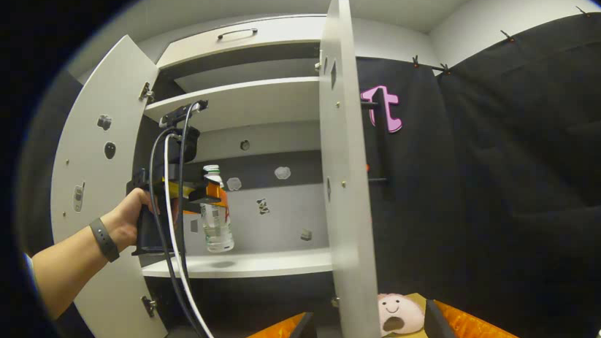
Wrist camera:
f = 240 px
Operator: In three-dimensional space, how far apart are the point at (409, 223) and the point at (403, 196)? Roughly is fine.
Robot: Around 15 centimeters
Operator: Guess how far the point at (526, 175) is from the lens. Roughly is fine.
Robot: Around 64 centimeters
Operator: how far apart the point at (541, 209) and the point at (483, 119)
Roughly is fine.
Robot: Around 57 centimeters
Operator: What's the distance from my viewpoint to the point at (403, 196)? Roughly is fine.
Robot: Around 95 centimeters
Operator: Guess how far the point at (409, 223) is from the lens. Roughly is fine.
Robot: Around 92 centimeters
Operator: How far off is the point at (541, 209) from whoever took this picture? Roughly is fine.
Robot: Around 55 centimeters
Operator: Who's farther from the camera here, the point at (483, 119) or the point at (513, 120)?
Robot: The point at (483, 119)
